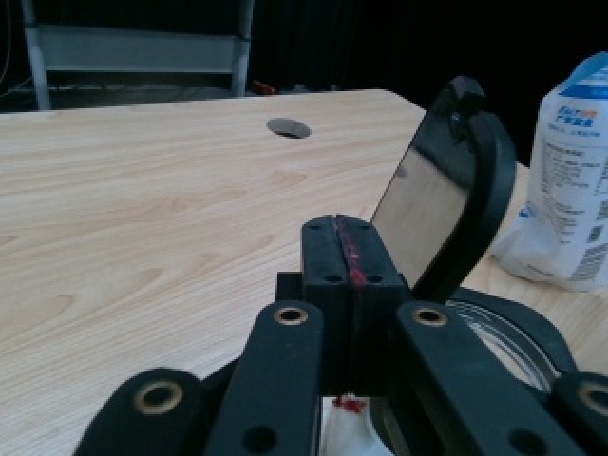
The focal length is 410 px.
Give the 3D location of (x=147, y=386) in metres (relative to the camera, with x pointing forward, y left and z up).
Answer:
(0.058, 0.022, -0.023)

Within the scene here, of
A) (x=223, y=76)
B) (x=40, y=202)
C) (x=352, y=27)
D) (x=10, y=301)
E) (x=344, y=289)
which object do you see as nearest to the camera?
(x=344, y=289)

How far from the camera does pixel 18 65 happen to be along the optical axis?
54.30 inches

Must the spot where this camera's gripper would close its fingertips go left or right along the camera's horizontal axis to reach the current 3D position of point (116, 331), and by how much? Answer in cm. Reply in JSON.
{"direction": "left", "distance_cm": 10.6}

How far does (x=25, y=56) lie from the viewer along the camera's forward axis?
135.5 centimetres

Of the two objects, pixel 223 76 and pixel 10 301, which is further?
pixel 223 76

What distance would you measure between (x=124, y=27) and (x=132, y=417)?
1.630 m

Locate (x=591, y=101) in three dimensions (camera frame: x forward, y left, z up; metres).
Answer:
(0.251, -0.174, 0.076)

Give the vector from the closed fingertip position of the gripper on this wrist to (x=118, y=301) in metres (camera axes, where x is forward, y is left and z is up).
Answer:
(0.115, 0.111, -0.034)

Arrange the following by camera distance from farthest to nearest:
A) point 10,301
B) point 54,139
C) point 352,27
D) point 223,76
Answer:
point 223,76
point 352,27
point 54,139
point 10,301

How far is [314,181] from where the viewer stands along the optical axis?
1.239 feet

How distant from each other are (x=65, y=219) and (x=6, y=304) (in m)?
0.075

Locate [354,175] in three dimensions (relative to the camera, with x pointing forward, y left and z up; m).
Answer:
(0.402, -0.049, 0.051)

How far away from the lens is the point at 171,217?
295 mm

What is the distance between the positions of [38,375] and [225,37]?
1.621m

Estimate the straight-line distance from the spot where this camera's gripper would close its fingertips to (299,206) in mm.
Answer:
229

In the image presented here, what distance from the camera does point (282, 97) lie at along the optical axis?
52.4 centimetres

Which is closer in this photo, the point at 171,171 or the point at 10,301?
the point at 10,301

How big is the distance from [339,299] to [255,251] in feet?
0.682

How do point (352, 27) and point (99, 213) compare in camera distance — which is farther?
point (352, 27)

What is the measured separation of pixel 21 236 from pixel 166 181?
0.360 feet

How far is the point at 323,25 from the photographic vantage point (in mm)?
1647

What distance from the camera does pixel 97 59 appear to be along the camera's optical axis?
4.614 ft

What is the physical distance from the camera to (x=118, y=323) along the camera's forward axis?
0.218 m

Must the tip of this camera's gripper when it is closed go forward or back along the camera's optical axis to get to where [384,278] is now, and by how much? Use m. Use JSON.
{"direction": "back", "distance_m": 0.031}

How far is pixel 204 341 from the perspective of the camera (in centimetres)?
22.2

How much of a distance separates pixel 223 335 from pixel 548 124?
9.54 inches
